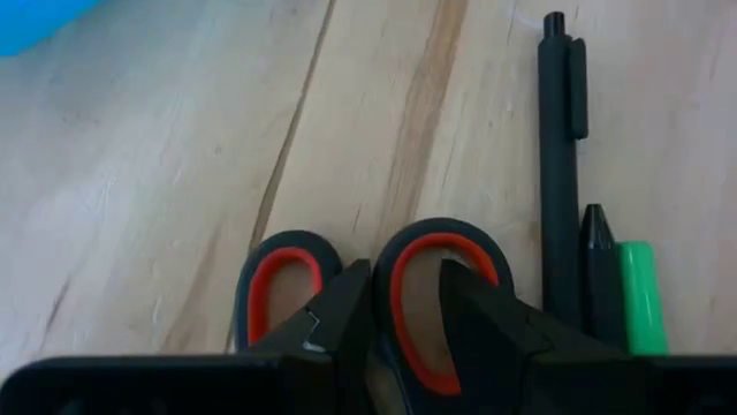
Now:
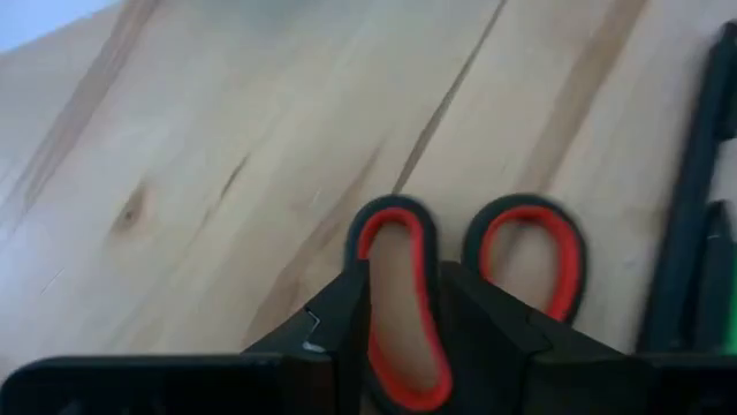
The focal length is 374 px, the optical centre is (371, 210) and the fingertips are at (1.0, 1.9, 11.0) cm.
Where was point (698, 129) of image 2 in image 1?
[547, 132]
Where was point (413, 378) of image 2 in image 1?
out of view
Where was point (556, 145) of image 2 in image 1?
[409, 176]
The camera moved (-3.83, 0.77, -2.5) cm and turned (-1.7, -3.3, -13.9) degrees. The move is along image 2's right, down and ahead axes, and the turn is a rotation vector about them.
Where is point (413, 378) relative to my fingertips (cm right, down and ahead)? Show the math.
In image 1: out of view, so can't triangulate
Depth ≈ 11.9 cm
Right of the camera = (x - centre x) · depth / focal length = (413 - 371) · 11.9 / 374 = 1.3 cm
Down from the camera = (y - centre y) · depth / focal length = (378 - 210) · 11.9 / 374 = 5.3 cm
From the fingertips = (right, down, depth) - fingertips = (1.3, 5.3, 11.9) - (1.0, 1.9, 11.0) = (0.3, 3.4, 0.9) cm
Between the fingers? no
